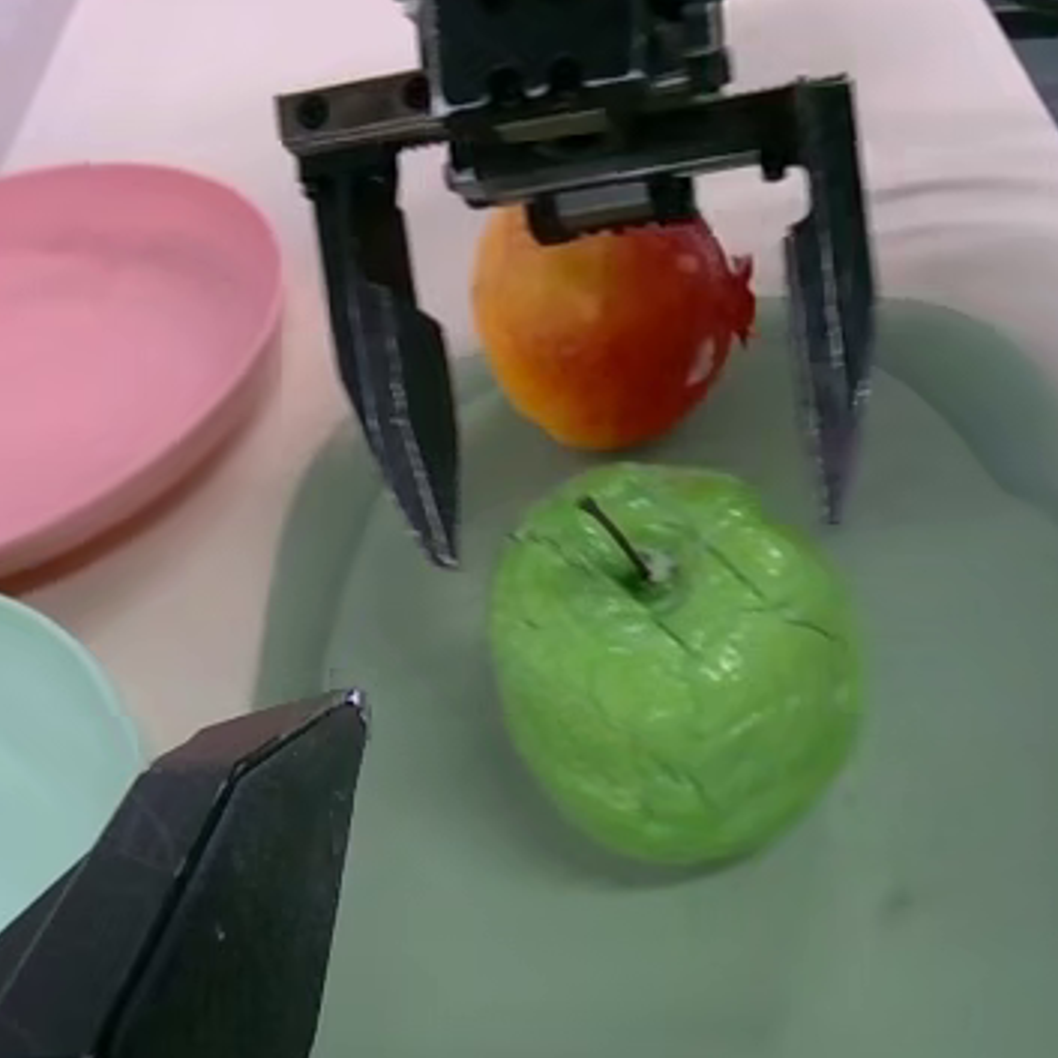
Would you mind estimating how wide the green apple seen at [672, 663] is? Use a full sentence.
The width of the green apple seen at [672, 663] is 7.3 cm.
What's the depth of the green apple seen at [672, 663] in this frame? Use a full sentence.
Looking through the camera, the green apple seen at [672, 663] is about 19.4 cm away.
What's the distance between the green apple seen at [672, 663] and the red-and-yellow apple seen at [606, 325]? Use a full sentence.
The distance of the green apple seen at [672, 663] from the red-and-yellow apple seen at [606, 325] is about 11.7 cm.
